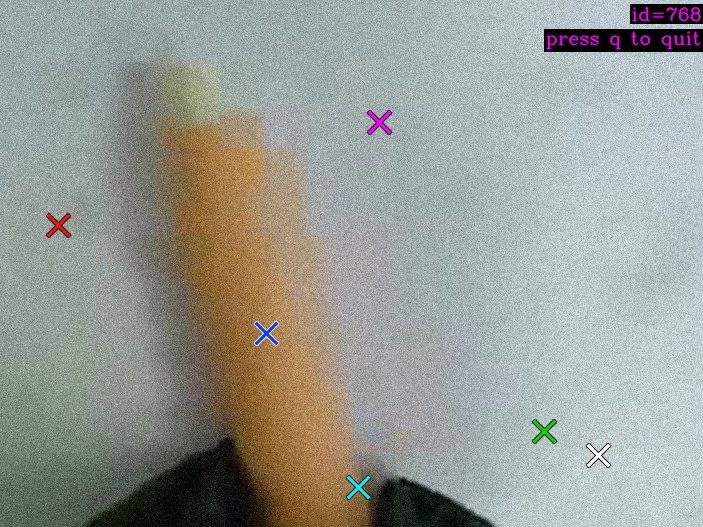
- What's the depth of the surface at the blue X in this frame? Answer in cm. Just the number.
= 11.8
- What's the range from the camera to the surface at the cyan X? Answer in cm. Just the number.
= 12.8
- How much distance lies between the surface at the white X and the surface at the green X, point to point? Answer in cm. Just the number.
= 0.6
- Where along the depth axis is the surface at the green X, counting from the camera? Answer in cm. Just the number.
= 12.5
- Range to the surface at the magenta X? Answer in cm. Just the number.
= 11.7
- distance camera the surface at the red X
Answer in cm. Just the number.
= 11.4
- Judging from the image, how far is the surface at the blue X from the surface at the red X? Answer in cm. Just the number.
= 2.2
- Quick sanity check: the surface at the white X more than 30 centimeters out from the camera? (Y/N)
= N
